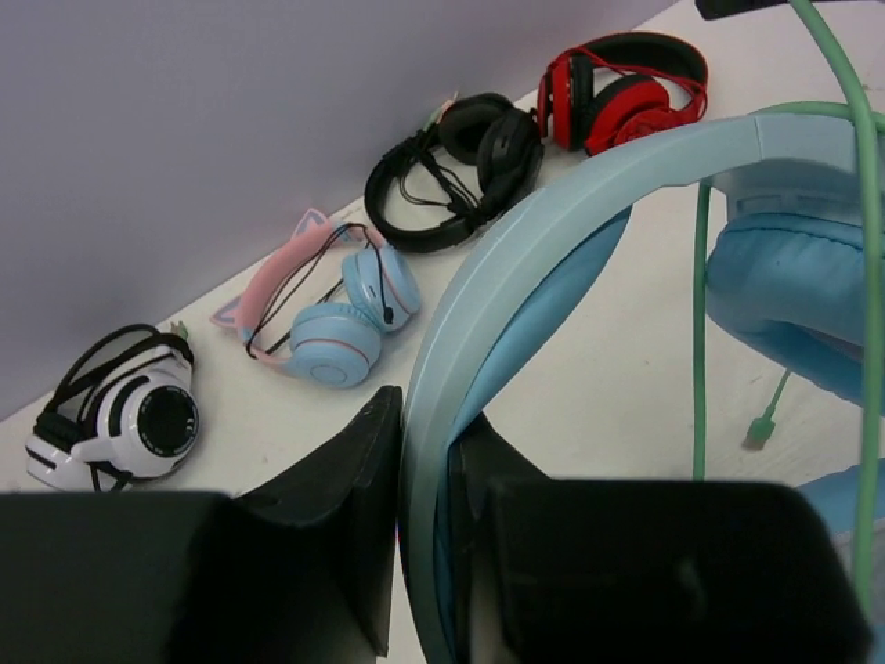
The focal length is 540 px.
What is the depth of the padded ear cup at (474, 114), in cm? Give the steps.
Physical span ≈ 7.6 cm
Edge pixels: (450, 153), (488, 93)
Span in the image = √((488 - 450)² + (153 - 93)²) = 71 px
Depth = focal length × physical span / span in the image = 540 × 7.6 / 71 = 57.8 cm
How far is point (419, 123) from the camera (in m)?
0.61
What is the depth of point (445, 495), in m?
0.11
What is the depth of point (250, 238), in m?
0.61
